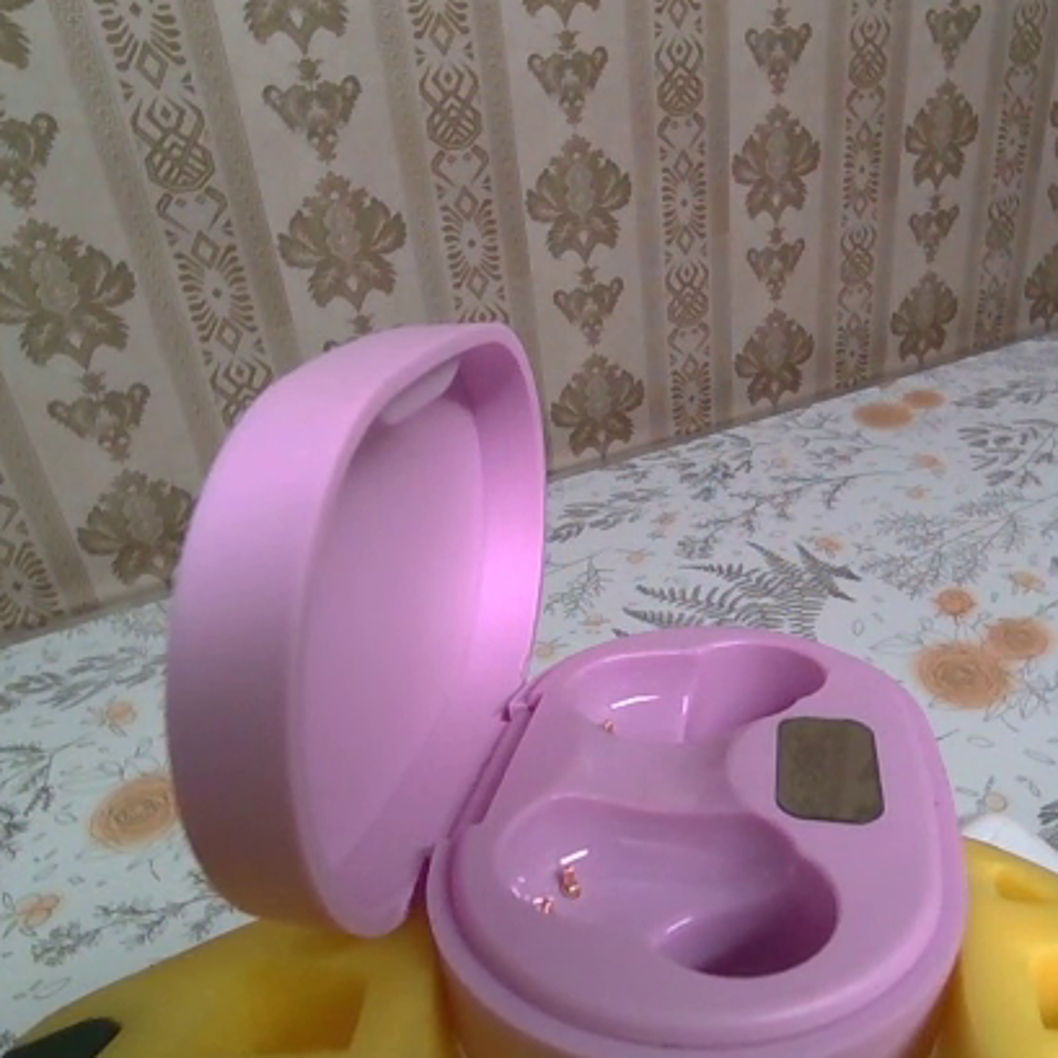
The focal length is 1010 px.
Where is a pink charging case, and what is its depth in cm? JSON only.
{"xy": [681, 842], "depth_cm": 7.7}
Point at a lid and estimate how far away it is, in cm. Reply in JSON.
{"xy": [360, 570], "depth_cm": 8.0}
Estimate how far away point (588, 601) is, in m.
0.534
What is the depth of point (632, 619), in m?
0.520
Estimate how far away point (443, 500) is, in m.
0.095
